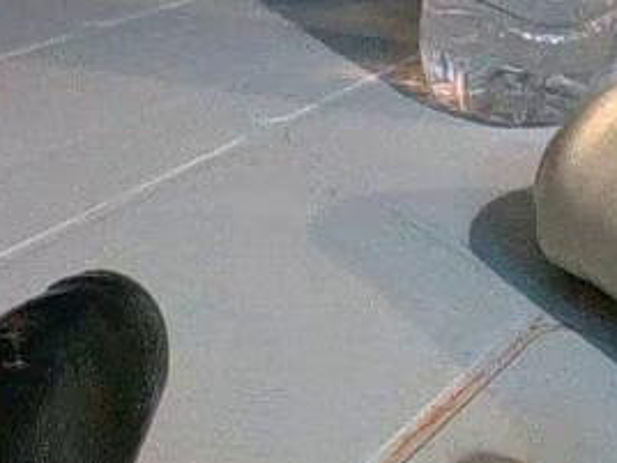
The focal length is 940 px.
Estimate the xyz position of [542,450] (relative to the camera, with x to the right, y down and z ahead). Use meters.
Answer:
(0.043, 0.041, 0.169)

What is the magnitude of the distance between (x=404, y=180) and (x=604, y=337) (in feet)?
0.270

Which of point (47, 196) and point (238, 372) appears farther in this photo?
point (47, 196)

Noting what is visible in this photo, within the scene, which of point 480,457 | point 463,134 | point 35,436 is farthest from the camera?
point 463,134

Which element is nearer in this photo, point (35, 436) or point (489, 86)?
point (35, 436)

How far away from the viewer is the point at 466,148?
0.910 feet

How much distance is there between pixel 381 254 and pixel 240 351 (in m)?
0.048

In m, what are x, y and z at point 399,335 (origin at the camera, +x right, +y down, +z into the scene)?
(0.019, 0.023, 0.200)

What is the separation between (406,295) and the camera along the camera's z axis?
0.698 feet

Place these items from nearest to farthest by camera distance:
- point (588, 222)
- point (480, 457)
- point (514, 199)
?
point (480, 457) < point (588, 222) < point (514, 199)

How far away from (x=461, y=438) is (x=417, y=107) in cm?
15.3

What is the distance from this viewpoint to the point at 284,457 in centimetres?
17.0

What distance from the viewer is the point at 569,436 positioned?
17.2 cm

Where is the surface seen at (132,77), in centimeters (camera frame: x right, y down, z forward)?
(-6.0, -5.2, 32.7)

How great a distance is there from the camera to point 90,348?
0.087 metres

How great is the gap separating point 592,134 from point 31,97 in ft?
0.627

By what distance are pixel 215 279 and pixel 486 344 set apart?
65mm

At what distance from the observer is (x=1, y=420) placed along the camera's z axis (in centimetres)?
7.1

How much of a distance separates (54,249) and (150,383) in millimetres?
137

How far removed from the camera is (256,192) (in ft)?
0.841

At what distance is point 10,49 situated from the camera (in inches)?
13.91

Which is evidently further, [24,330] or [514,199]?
[514,199]

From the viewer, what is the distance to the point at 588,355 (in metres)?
0.193
